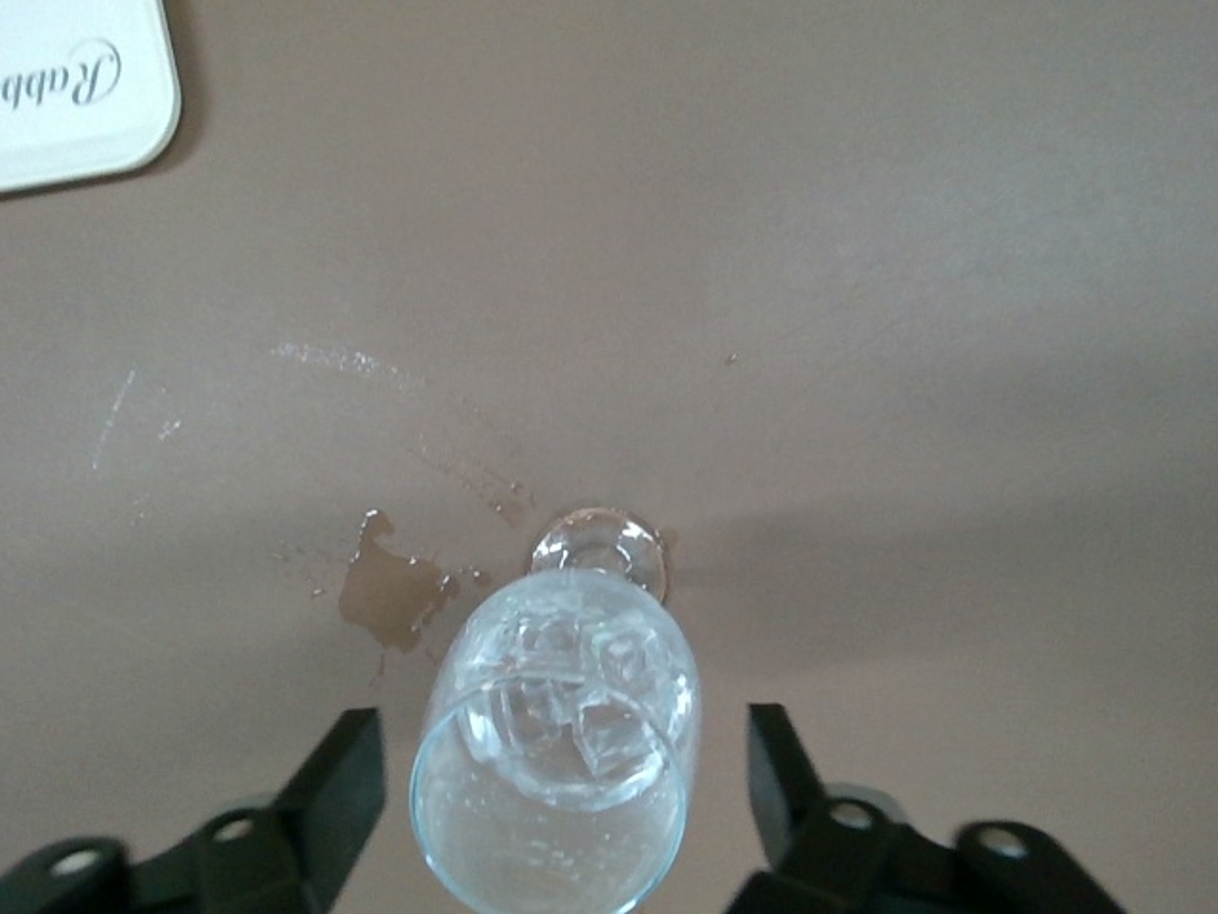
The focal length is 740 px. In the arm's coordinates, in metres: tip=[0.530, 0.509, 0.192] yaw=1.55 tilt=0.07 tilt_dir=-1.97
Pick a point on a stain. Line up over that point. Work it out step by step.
Stain: pixel (391, 598)
Where the gripper would land: (577, 681)
Error right in the image ≈ -0.111 m
Error up in the image ≈ -0.025 m (measured in the arm's xy plane; from this camera angle, the point appears above the landing spot)
Image right, in the arm's axes = (cos(yaw), sin(yaw)) = (cos(1.55), sin(1.55)) = (0.021, 1.000)
Image up, in the arm's axes = (-sin(yaw), cos(yaw)) = (-1.000, 0.021)
Move = error right · image right + error up · image up = -0.111 · (0.021, 1.000) + (-0.025) · (-1.000, 0.021) = (0.023, -0.112) m
Goal = tip + move = (0.530, 0.509) + (0.023, -0.112) = (0.553, 0.397) m
Distance to move = √(0.023² + (-0.112)²) = 0.114 m
Lined up already (within 0.02 m)? 0.114 ≥ 0.02, so no
